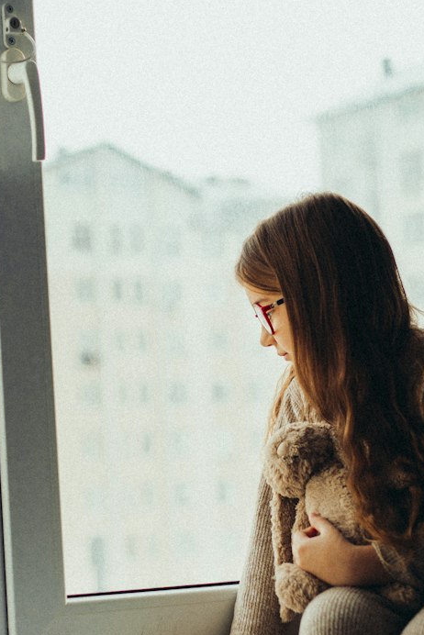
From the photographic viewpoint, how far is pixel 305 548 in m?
1.31

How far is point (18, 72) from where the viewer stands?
4.40 feet

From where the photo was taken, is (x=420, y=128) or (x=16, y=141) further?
(x=420, y=128)

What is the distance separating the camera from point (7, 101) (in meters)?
1.36

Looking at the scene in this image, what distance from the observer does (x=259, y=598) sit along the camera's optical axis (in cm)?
138

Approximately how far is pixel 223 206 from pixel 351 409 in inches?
13.3

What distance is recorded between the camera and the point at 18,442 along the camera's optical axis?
1.32m

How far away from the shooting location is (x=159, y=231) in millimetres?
1467

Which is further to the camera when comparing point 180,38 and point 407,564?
point 180,38

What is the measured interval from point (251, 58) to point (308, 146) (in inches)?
5.4

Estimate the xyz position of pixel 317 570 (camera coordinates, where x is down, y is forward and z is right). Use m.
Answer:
(0.27, 1.30, 0.11)

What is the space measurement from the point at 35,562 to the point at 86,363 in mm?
235

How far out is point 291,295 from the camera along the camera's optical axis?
1.37 m

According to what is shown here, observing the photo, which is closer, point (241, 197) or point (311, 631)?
point (311, 631)

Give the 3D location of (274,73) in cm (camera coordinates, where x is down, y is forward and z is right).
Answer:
(-32, 156, 8)

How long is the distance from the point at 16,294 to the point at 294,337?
0.32 metres

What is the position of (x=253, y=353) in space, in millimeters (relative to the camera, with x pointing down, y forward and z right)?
(46, 1521, 53)

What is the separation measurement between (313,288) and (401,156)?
0.36 m

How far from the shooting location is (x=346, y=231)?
1395 millimetres

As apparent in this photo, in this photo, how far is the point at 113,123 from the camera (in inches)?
56.9

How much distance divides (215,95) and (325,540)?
0.57 meters
